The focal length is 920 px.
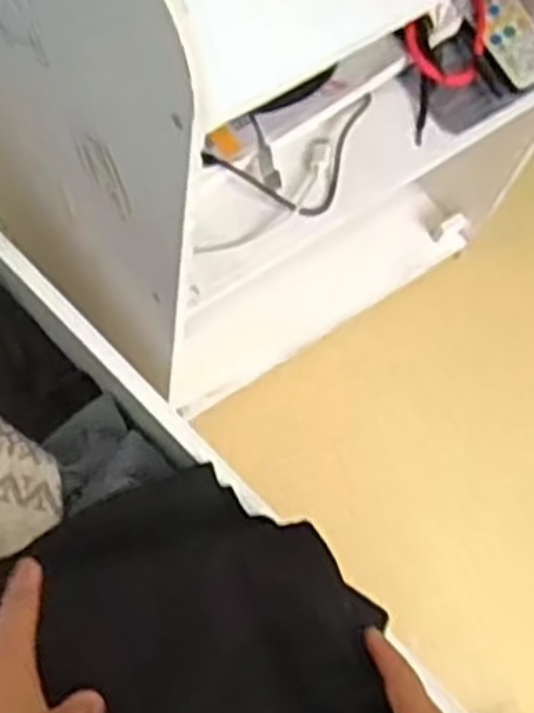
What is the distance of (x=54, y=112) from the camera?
572 millimetres

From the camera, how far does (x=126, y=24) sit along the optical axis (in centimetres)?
42.4

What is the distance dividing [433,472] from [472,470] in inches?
1.39

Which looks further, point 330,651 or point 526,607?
point 526,607

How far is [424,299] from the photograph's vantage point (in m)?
0.93

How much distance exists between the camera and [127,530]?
591 millimetres

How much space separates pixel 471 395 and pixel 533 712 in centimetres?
28.6

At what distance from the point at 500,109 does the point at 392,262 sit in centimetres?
23.1

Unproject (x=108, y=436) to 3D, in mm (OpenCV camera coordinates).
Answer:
(-111, 57, 638)

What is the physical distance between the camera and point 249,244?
2.029 ft

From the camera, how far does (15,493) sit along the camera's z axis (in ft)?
1.94

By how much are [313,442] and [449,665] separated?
0.22 metres

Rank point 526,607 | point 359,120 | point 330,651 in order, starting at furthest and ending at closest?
point 526,607, point 359,120, point 330,651

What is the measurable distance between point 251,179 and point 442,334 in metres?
0.36

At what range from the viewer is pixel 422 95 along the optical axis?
0.67 m

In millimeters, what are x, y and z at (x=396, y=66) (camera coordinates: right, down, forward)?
(84, -191, 666)

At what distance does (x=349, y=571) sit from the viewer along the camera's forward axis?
79.3 centimetres

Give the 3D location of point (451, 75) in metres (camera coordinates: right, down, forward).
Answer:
(0.120, -0.184, 0.666)

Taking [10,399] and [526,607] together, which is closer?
[10,399]

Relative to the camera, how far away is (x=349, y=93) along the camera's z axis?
657 mm

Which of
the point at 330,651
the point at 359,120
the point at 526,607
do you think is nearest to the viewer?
the point at 330,651

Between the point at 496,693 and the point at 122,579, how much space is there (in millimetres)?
358
